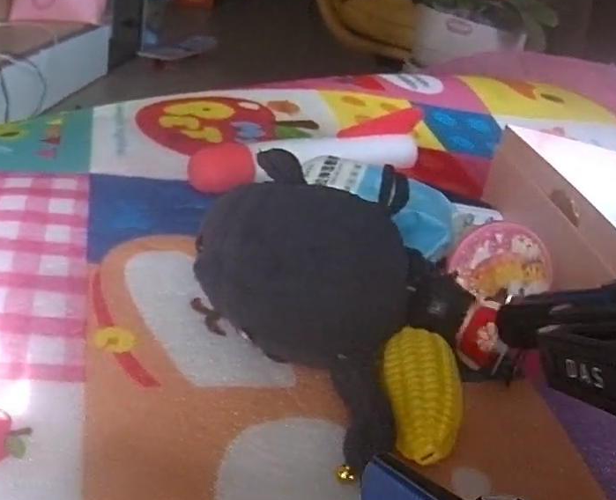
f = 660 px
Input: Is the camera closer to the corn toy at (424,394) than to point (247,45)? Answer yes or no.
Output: yes
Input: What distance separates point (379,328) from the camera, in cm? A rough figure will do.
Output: 25cm
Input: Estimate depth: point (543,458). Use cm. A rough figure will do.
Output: 25cm
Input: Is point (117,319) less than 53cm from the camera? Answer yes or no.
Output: yes
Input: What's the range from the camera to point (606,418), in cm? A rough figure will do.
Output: 28cm
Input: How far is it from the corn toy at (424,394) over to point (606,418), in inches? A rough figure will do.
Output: 4in
